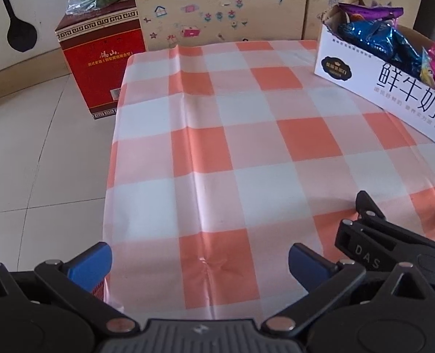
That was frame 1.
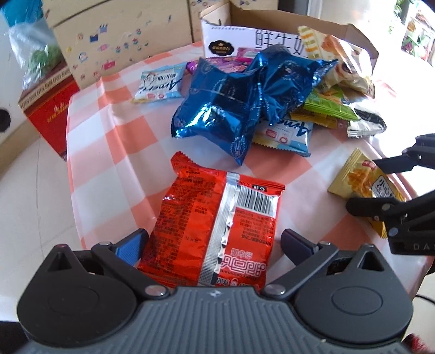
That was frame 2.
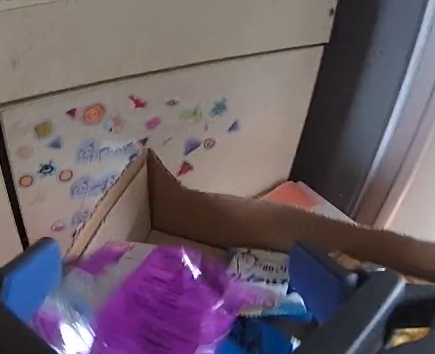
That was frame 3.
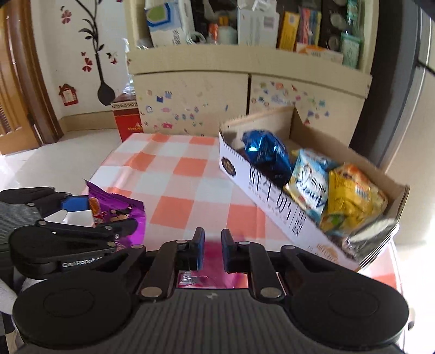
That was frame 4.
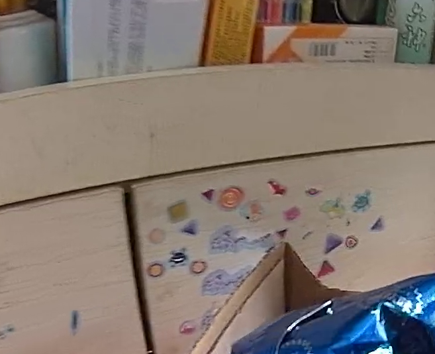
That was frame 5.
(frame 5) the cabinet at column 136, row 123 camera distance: 10.4 in
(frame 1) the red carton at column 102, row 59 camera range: 22.2 in
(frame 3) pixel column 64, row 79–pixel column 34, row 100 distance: 0.9 in
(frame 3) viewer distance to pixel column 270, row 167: 16.2 in
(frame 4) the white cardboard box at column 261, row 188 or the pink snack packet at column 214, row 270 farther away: the white cardboard box
